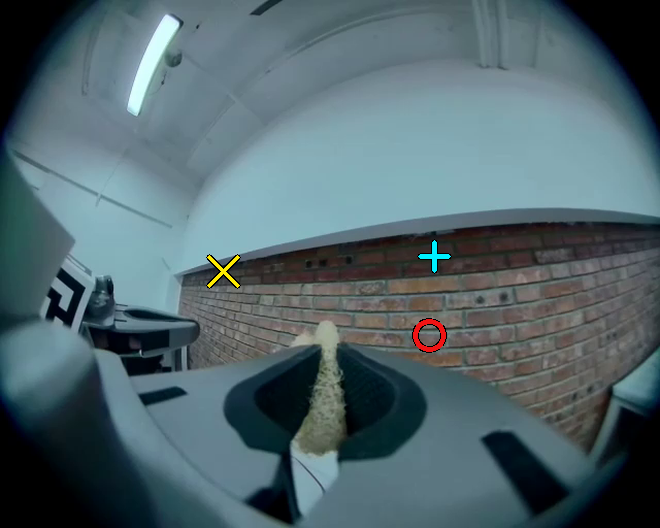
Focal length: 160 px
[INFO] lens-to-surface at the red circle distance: 41 centimeters
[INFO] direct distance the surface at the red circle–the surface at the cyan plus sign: 26 centimeters
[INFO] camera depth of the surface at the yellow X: 109 centimeters
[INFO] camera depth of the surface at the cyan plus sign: 47 centimeters
